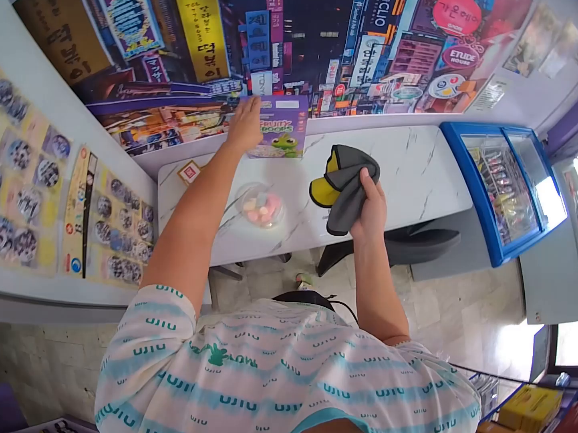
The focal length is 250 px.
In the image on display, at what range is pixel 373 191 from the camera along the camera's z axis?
0.398 metres

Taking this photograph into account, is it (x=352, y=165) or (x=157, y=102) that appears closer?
(x=352, y=165)

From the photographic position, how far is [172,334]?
0.194m

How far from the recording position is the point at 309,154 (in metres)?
0.853

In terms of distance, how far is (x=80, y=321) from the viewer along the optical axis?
1.177 feet

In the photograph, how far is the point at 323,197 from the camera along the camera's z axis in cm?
48.4

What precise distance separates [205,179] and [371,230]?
282mm

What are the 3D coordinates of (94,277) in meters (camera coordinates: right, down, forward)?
(-0.436, 0.139, 0.417)

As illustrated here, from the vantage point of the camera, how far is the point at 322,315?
39.1 centimetres

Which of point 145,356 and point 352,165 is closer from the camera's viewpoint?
point 145,356

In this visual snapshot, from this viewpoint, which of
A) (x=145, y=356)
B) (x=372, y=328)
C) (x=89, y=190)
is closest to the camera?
(x=145, y=356)

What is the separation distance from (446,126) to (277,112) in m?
0.855

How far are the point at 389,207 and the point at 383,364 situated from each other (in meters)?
0.681

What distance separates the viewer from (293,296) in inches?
23.91

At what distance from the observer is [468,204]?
2.708ft

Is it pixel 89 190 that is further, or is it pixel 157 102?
pixel 157 102

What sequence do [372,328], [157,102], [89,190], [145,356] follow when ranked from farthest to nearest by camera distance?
[157,102], [89,190], [372,328], [145,356]

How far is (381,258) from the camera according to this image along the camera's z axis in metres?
0.395

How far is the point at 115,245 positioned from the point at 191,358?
1.633 ft

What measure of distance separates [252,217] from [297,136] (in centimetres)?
27.7

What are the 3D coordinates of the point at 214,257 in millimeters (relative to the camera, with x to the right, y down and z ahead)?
(-239, 133, 765)

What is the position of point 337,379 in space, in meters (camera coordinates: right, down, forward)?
(0.048, 0.152, 0.192)

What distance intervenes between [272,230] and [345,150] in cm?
39.2
